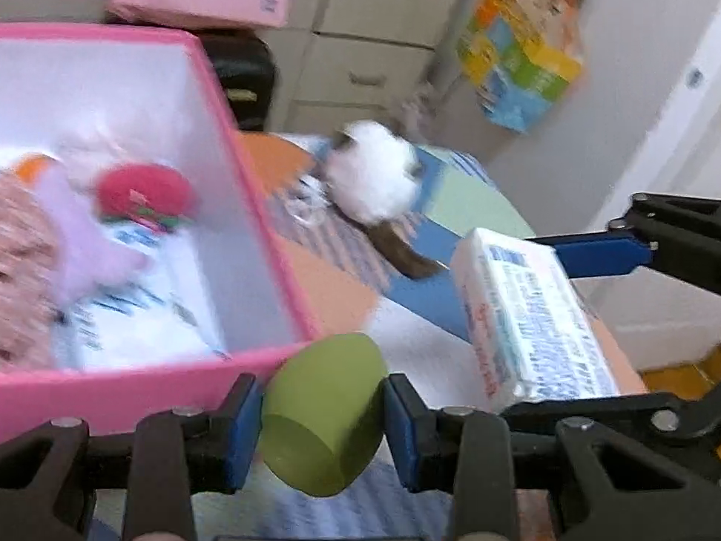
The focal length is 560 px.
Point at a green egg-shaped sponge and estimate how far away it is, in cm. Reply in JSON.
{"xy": [322, 411], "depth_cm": 14.7}
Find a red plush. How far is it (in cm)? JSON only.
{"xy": [143, 190], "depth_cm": 34.9}
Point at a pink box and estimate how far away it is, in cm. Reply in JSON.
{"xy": [14, 401], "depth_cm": 16.2}
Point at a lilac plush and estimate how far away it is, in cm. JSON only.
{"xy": [80, 236], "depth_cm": 27.3}
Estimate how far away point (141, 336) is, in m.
0.287
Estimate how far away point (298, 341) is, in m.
0.219
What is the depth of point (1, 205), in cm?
24.0
